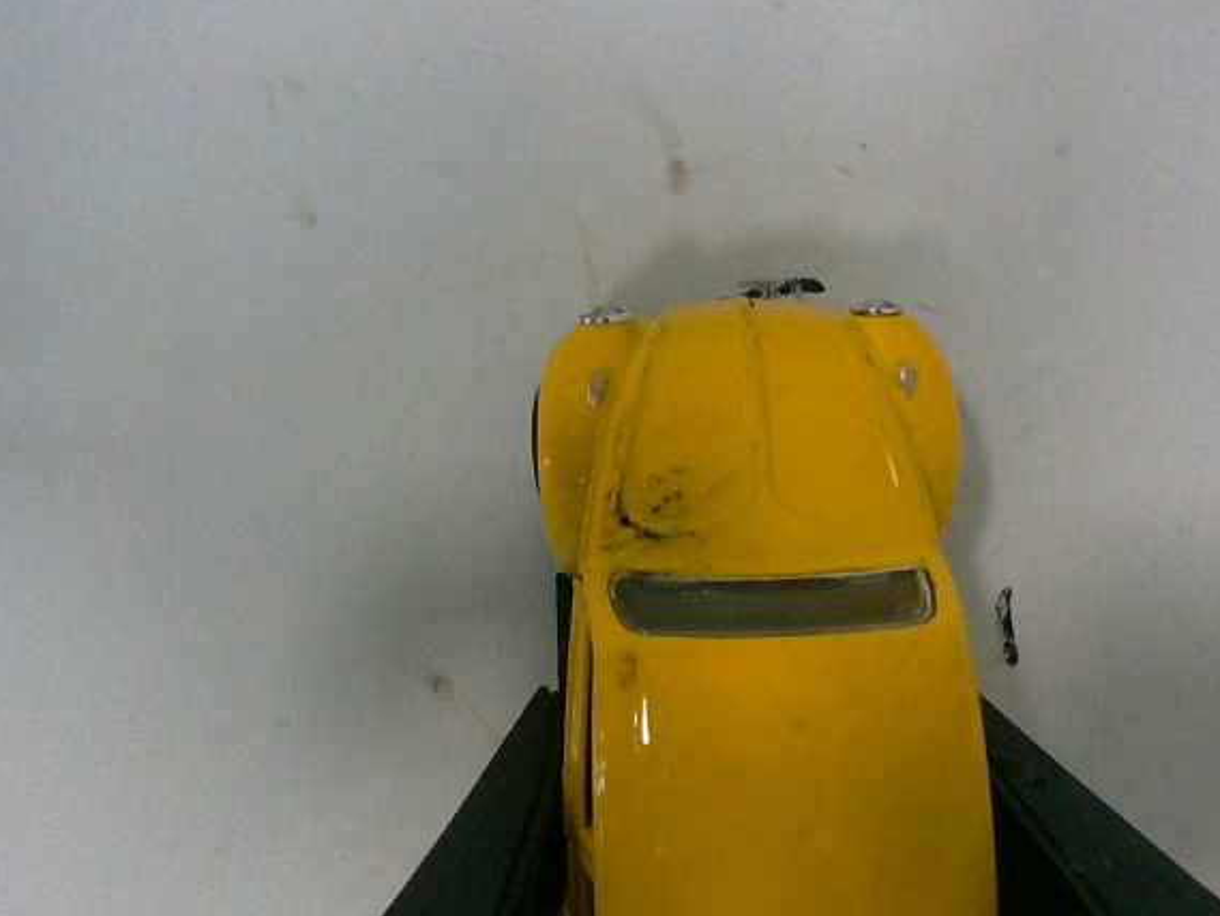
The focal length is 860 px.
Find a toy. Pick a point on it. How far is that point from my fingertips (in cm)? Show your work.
Where the fingertips would meet: at (711, 706), depth ≈ 10.0 cm
Toy: at (764, 698), depth ≈ 7.7 cm
Ahead = object depth − fingertip depth = 7.7 − 10.0 = -2.3 cm
Right of the fingertips ≈ 0.3 cm
Down from the fingertips ≈ -0.6 cm
Straight-line distance = √(ahead² + right² + down²) = √((-2.3)² + 0.3² + (-0.6)²) = 2.4 cm
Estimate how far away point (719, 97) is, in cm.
12.5
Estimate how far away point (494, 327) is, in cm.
11.8
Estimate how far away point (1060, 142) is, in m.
0.13
